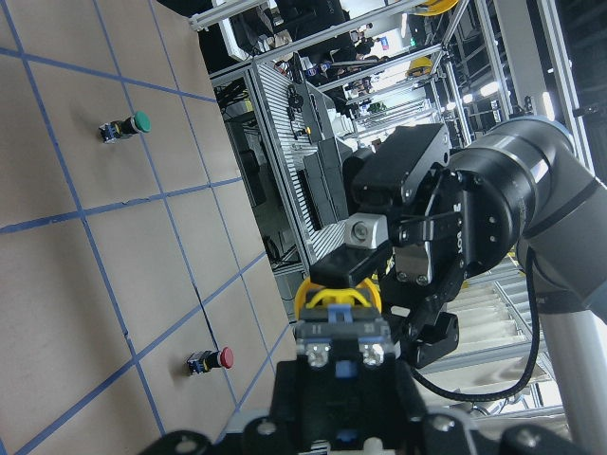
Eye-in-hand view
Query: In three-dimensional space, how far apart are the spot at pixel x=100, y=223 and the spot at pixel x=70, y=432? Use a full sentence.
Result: The distance separating the spot at pixel x=100, y=223 and the spot at pixel x=70, y=432 is roughly 302 millimetres.
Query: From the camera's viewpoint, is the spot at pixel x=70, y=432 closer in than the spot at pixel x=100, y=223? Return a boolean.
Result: True
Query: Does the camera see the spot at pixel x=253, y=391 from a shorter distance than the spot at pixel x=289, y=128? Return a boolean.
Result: True
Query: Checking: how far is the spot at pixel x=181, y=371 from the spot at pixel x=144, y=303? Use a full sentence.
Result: The distance of the spot at pixel x=181, y=371 from the spot at pixel x=144, y=303 is about 148 millimetres.
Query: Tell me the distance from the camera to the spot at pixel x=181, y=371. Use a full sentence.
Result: Seen from the camera, the spot at pixel x=181, y=371 lies at a depth of 794 millimetres.
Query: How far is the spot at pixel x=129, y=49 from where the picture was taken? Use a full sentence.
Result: In camera coordinates, the spot at pixel x=129, y=49 has a depth of 910 millimetres.
